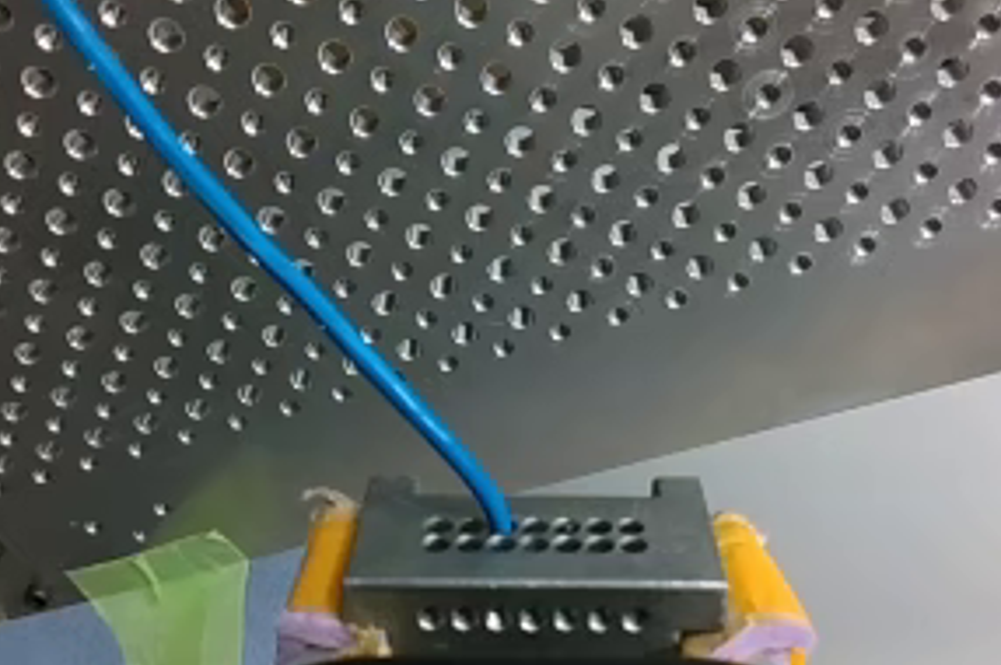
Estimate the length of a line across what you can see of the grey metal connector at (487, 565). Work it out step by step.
Physical span: about 4.1 cm
Edges: (348, 565), (722, 565)
Span in pixels = 722 - 348 = 374 px
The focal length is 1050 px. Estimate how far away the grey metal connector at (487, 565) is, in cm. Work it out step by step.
Depth = focal length * physical span / span in pixels = 1050 * 4.1 / 374 = 11.5 cm
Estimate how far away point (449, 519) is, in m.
0.12
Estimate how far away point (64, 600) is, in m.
0.43
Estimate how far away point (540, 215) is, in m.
0.32
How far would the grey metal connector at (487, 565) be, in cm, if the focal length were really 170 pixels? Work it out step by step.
Depth = focal length * physical span / span in pixels = 170 * 4.1 / 374 = 1.9 cm
